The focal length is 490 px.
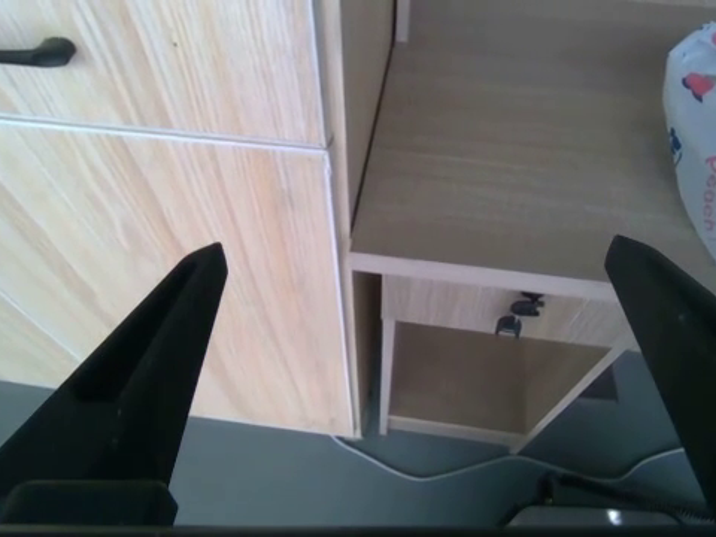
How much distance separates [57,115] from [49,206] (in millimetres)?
122

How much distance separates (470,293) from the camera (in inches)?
18.32

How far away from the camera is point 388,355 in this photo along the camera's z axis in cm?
66.8

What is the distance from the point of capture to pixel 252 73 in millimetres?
300

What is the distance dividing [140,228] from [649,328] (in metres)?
0.43

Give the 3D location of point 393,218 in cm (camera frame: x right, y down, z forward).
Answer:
(3.1, -4.4, 44.9)

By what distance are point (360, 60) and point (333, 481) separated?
0.83m

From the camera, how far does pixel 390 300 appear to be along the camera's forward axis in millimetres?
510

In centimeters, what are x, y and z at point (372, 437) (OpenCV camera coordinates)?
(2.8, 34.9, 101.4)

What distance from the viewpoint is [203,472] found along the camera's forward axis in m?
0.99

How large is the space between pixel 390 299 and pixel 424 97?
0.22 meters

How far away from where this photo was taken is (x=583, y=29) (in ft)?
2.03

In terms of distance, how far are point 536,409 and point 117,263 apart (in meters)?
0.68

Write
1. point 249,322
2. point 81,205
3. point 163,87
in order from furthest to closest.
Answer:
point 249,322
point 81,205
point 163,87

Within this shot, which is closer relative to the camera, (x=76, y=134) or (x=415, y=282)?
(x=76, y=134)

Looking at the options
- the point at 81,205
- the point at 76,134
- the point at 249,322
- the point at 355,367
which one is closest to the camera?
the point at 76,134

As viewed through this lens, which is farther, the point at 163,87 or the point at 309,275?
the point at 309,275

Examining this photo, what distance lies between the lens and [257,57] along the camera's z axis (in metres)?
0.29

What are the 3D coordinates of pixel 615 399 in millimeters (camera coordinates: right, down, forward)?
(548, 280, 1047)

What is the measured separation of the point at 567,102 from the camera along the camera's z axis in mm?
538

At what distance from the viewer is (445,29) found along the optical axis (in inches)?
24.35

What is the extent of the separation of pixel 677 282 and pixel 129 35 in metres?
0.31
